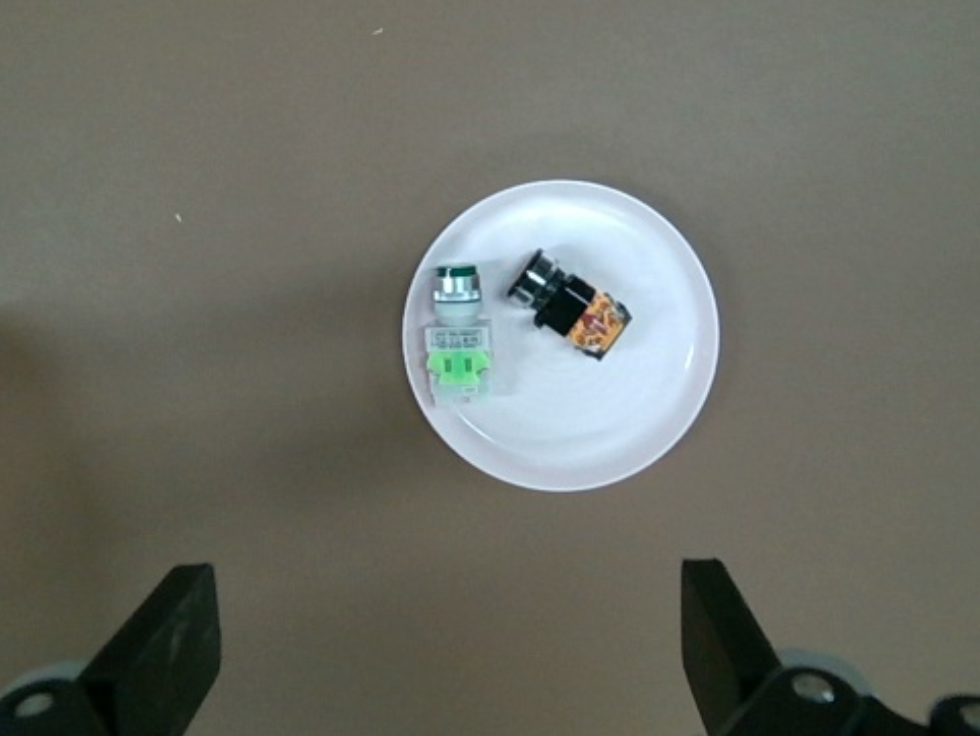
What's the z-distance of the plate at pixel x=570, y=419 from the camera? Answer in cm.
Close to 47.9 centimeters.

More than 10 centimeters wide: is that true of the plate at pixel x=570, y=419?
Yes.

